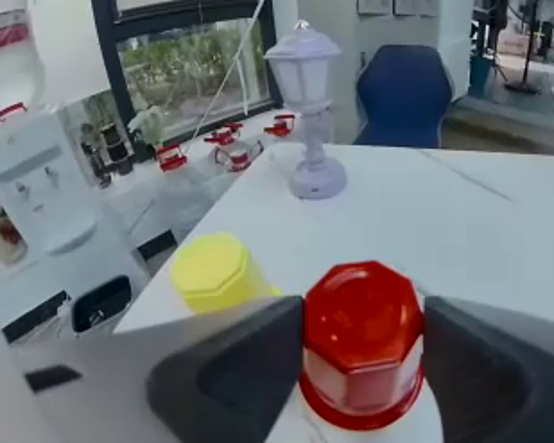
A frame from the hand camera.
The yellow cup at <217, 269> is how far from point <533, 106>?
It comes to 2.727 metres.
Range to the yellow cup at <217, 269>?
It's roughly 0.165 metres from the lens.
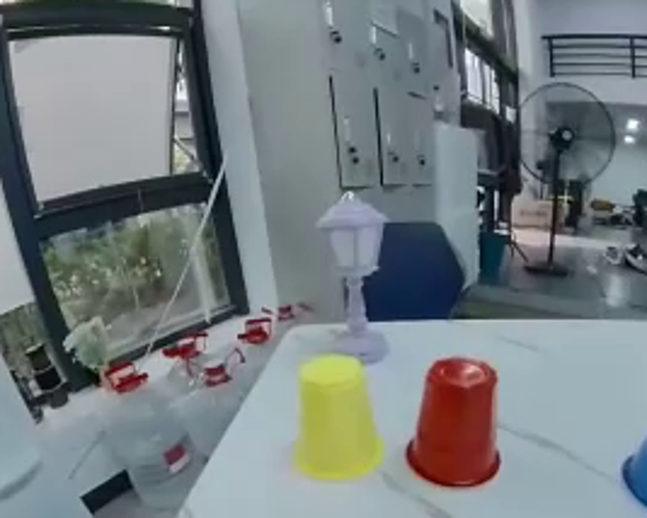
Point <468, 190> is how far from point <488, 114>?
It comes to 1.414 metres.
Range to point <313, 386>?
It's roughly 0.238 metres from the lens.
